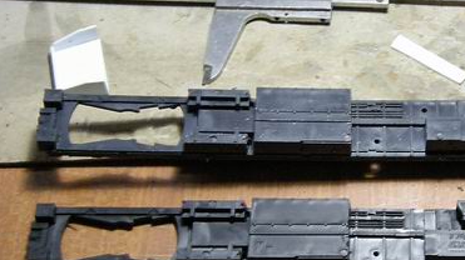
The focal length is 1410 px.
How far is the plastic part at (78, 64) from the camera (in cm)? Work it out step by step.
Opposite edges: (90, 25), (90, 93)
True size ≈ 2.8 cm
Size in the image = 93 - 25 = 68 px
Depth = focal length · true size / size in the image = 1410 · 2.8 / 68 = 58.1 cm
